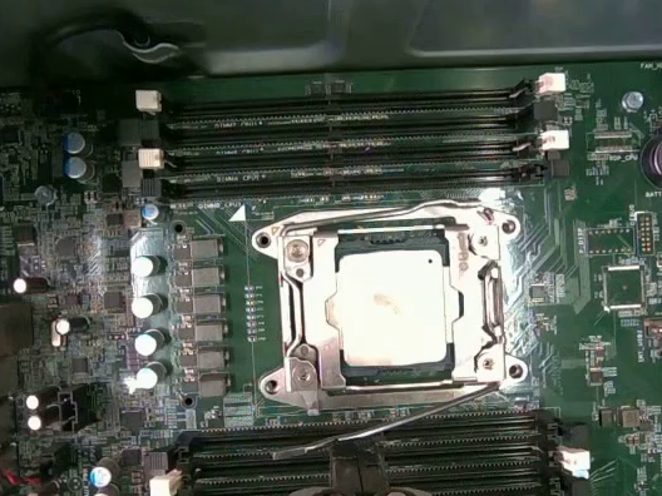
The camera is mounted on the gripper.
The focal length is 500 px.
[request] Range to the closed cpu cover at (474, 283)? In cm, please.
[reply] The closed cpu cover at (474, 283) sits about 18.5cm away.
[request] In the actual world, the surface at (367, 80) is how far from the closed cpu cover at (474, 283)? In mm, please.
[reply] About 87mm apart.
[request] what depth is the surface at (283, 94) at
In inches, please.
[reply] Estimated at 7.5in.
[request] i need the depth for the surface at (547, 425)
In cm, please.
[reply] Approximately 18.5cm.
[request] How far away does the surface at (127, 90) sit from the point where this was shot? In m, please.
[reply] It's 0.189m away.
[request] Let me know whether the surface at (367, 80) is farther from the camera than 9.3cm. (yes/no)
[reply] Yes
